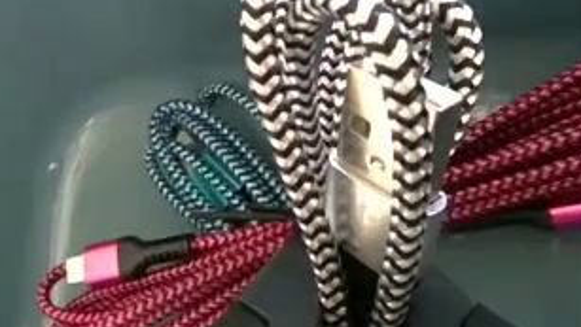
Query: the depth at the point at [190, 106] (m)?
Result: About 0.167 m
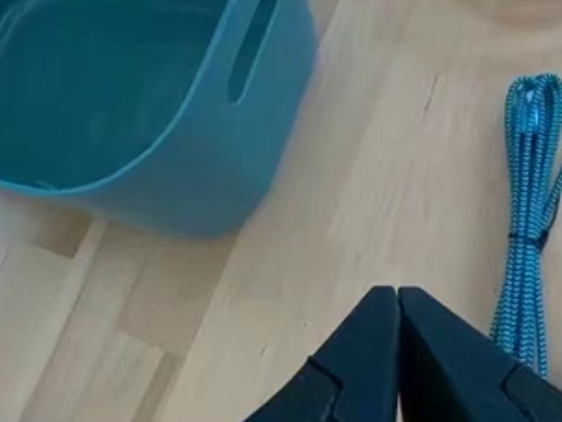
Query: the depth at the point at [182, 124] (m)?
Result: About 0.225 m
